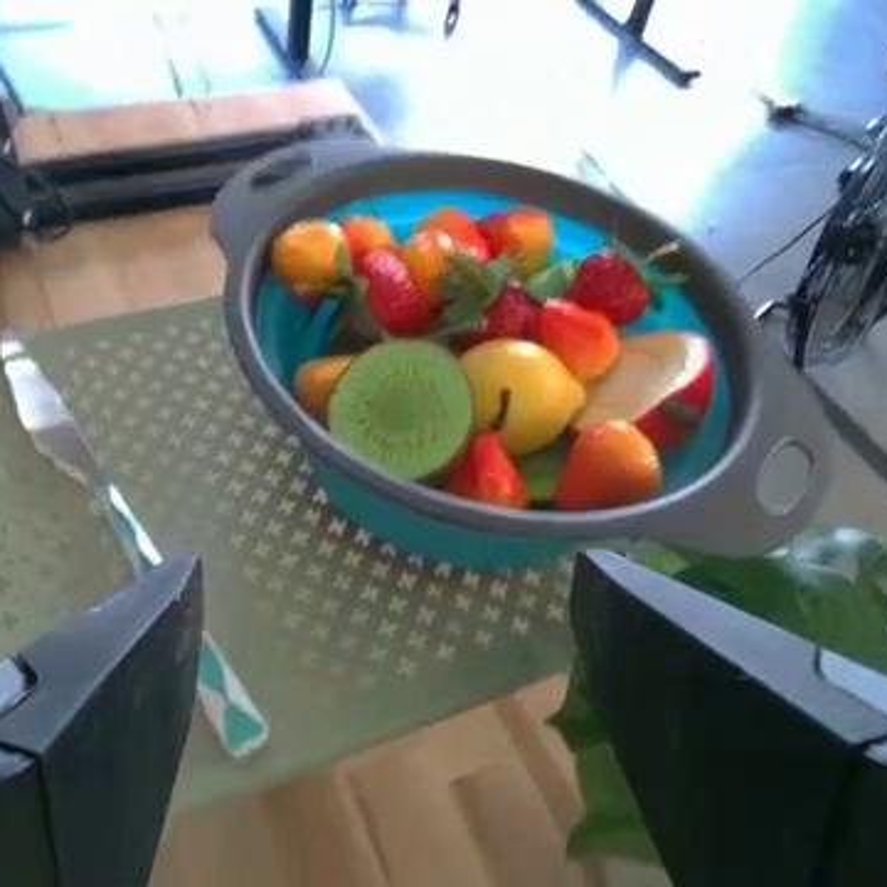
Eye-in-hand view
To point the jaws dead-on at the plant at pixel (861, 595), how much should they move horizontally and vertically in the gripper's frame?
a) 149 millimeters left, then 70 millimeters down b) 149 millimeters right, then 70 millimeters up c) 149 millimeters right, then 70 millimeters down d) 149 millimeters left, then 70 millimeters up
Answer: c) 149 millimeters right, then 70 millimeters down
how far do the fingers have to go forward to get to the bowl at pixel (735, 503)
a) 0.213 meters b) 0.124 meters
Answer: b) 0.124 meters
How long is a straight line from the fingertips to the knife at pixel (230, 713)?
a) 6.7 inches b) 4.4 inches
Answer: a) 6.7 inches
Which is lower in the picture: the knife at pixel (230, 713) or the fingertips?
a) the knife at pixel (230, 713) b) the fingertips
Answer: a) the knife at pixel (230, 713)
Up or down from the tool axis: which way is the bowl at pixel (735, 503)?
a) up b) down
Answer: b) down
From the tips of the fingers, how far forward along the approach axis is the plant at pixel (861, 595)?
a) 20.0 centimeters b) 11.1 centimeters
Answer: b) 11.1 centimeters
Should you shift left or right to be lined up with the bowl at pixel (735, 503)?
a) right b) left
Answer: a) right
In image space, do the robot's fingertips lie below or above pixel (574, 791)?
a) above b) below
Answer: a) above
